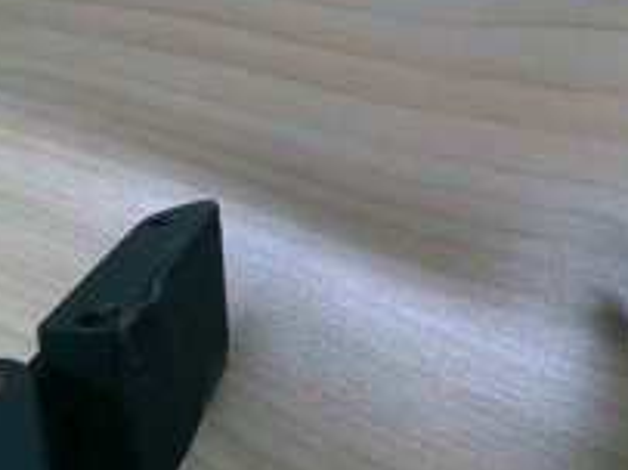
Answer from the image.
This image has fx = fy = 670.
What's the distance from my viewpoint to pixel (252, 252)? The camera is 0.115 meters from pixel (252, 252).
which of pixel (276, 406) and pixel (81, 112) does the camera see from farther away Pixel (81, 112) sits farther back.
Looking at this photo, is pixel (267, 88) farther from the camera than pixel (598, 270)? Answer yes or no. Yes
